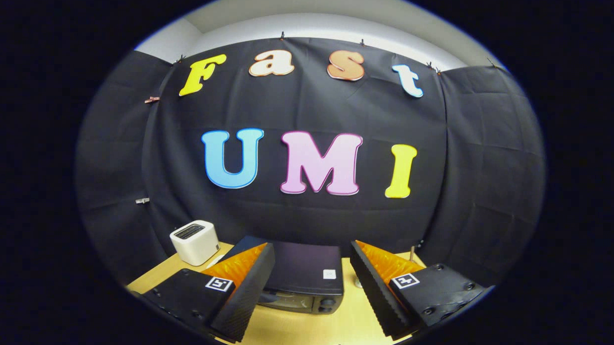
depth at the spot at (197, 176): 77.6 centimetres.
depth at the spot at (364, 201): 79.7 centimetres.
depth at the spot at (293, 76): 73.1 centimetres.
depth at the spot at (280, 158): 77.5 centimetres.
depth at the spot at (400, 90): 74.2 centimetres.
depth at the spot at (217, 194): 78.8 centimetres.
